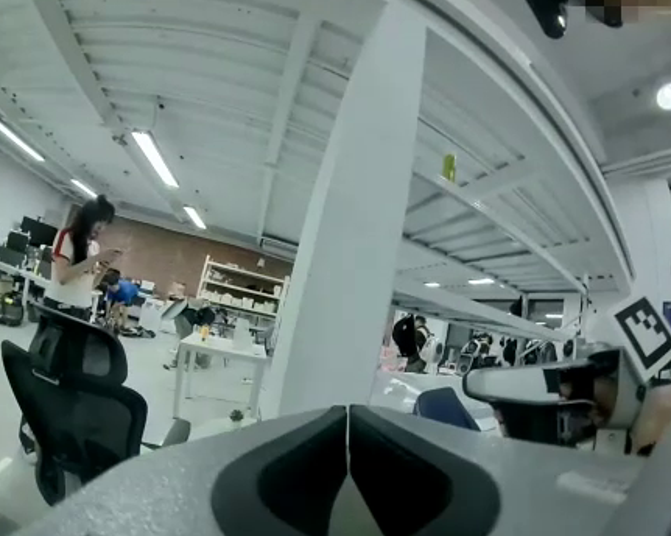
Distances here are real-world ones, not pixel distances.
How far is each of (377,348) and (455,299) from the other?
1.350 feet

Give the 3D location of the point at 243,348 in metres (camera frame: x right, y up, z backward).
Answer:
(-0.935, -0.794, -2.210)

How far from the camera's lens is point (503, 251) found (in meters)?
1.217

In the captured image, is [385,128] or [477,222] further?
[477,222]

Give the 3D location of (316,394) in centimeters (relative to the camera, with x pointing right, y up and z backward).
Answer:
(-4.3, -27.5, -46.5)

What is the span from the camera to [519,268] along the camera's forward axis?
1393mm

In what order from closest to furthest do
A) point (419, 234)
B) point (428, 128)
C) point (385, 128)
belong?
point (385, 128) < point (419, 234) < point (428, 128)

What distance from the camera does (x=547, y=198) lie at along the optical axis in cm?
194.0

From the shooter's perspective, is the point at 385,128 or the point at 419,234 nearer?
the point at 385,128

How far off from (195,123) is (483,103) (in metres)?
2.640

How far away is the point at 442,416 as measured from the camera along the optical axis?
0.575 meters

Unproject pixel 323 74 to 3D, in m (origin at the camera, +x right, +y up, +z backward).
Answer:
(-0.108, 1.418, -1.475)

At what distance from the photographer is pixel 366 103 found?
0.613m

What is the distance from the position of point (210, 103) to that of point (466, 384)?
2706 millimetres

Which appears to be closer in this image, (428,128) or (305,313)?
(305,313)

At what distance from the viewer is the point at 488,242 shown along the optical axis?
118.4 centimetres

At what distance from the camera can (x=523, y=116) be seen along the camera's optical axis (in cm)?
106.5

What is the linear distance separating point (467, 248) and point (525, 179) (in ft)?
3.552

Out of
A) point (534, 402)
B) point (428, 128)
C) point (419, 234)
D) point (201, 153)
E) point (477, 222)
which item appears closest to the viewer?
point (534, 402)

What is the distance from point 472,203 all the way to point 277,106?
1.703 m

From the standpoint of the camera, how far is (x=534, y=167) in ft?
4.586

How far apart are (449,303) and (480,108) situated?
127.6 cm

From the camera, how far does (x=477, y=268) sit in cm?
164.0
